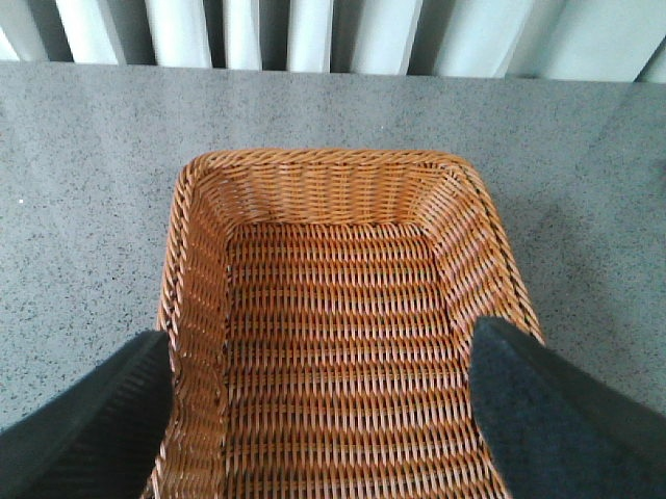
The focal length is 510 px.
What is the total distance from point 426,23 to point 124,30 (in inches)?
13.23

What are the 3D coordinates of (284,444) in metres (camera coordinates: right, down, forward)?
(-0.031, 0.139, 0.327)

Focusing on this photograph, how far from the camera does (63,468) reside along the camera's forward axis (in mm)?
66

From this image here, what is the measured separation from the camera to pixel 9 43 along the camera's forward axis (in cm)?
53.4

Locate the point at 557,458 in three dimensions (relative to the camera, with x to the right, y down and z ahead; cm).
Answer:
(3.4, 3.5, 7.7)

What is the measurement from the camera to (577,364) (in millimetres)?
399

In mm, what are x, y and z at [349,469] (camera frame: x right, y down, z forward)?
(10, 152, 321)

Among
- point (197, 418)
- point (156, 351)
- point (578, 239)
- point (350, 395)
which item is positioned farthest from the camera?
point (578, 239)

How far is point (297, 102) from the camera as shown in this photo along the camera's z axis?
565 mm

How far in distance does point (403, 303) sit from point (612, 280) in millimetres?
201

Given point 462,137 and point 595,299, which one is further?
point 462,137

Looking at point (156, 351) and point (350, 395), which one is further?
point (350, 395)

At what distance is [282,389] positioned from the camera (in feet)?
1.15

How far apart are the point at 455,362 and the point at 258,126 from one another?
0.31m

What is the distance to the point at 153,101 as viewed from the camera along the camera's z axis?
54.0 cm

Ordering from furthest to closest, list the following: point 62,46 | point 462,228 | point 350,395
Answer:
point 62,46, point 462,228, point 350,395

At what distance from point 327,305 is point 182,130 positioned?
249mm

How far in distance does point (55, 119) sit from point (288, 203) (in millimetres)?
262

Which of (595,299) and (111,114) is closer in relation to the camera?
(595,299)

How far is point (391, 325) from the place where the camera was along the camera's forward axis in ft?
1.27

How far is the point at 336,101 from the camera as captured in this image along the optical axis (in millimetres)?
573

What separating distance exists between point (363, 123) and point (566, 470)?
50.2 centimetres

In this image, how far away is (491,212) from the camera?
39.7 centimetres
